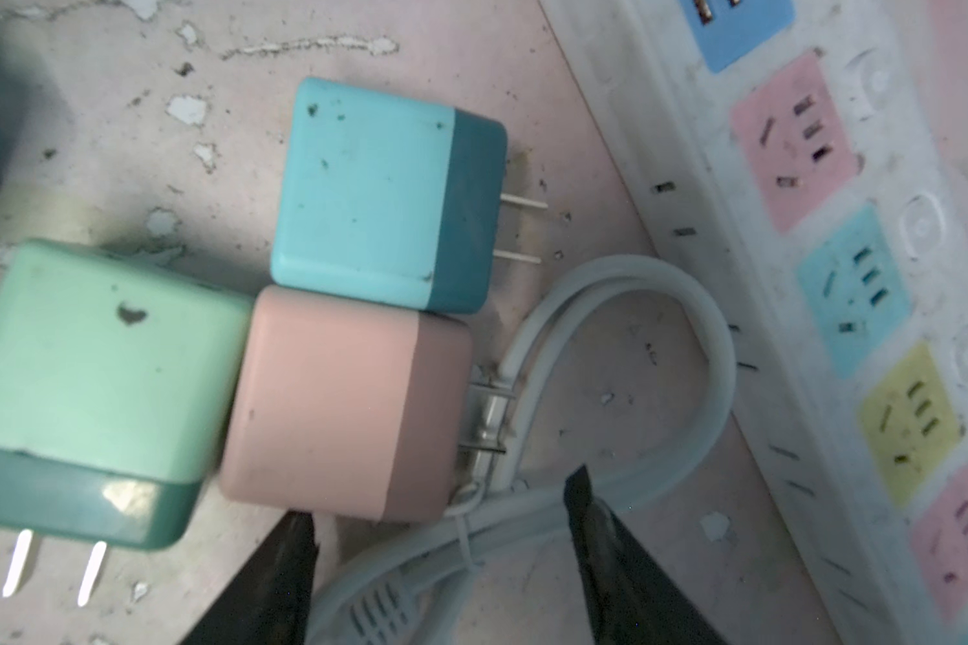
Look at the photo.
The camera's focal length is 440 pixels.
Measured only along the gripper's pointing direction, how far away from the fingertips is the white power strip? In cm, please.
4.2 centimeters.

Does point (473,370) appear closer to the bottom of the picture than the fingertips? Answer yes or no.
No.

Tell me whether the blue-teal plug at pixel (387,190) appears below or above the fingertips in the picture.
Above.

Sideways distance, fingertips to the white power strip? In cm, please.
10.0 centimeters right.

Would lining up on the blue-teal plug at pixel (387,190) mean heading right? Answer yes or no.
No.

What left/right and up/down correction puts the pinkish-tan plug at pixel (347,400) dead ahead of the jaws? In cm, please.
1.8 centimeters left; 2.7 centimeters up.

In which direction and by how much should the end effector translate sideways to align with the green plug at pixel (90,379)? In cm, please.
6.1 centimeters left.

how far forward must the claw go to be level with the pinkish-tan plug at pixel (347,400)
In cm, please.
0.5 centimeters.

